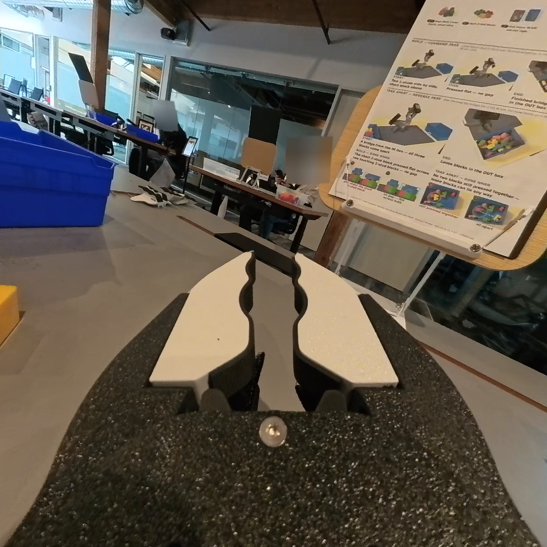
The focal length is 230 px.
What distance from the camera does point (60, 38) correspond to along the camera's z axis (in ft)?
15.667

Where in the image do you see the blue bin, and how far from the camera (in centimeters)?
(47,180), 28.7 centimeters

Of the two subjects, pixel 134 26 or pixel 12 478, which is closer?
pixel 12 478

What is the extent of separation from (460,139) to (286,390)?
0.447 metres

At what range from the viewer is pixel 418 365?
0.217 ft

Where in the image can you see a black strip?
(260,251)

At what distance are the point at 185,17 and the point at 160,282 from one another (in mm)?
6499

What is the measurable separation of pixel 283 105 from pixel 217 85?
5.078 ft

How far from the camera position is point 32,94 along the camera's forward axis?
4543 mm

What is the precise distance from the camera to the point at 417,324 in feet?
1.492

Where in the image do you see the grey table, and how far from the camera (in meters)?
(118,281), 0.259 meters

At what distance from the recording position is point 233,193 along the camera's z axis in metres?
2.053

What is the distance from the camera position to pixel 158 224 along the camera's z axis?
47.9 cm

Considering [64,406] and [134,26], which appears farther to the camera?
[134,26]

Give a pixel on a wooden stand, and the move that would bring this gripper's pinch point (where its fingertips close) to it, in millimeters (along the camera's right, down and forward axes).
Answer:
[365, 122], offset (165, -260, 269)

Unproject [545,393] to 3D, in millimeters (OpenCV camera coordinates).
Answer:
(435, 191, 367)

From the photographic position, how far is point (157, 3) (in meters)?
4.009

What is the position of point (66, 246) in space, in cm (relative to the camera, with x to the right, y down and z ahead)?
(-26.2, -3.5, 29.0)

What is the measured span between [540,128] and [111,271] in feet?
2.000

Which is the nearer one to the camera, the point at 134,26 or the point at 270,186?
the point at 270,186

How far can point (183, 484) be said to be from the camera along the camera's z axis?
0.041 metres
